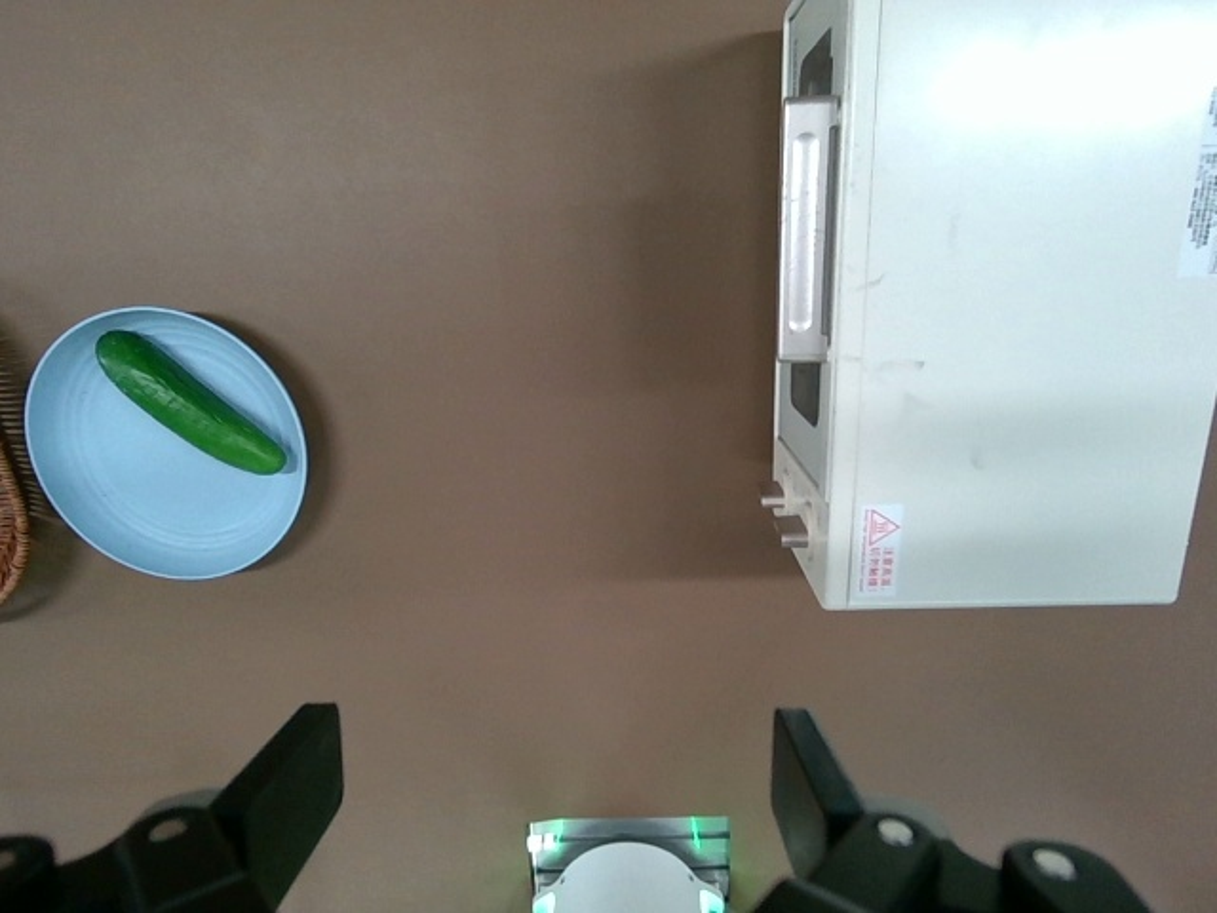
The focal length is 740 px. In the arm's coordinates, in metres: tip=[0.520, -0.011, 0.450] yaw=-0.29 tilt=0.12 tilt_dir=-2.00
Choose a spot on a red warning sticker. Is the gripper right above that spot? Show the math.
Red warning sticker: pixel (881, 524)
Where the gripper would land: (615, 385)
Gap right in the picture ≈ 0.150 m
Gap up in the picture ≈ -0.048 m
Picture right, in the arm's axes = (cos(yaw), sin(yaw)) = (cos(-0.29), sin(-0.29)) = (0.958, -0.286)
Picture up, in the arm's axes = (-sin(yaw), cos(yaw)) = (0.286, 0.958)
Move = gap right · picture right + gap up · picture up = 0.150 · (0.958, -0.286) + (-0.048) · (0.286, 0.958) = (0.130, -0.089) m
Goal = tip + move = (0.520, -0.011) + (0.130, -0.089) = (0.650, -0.100) m
Length of the move = √(0.130² + (-0.089)²) = 0.158 m
Lined up (within 0.02 m)? 0.158 ≥ 0.02, so no
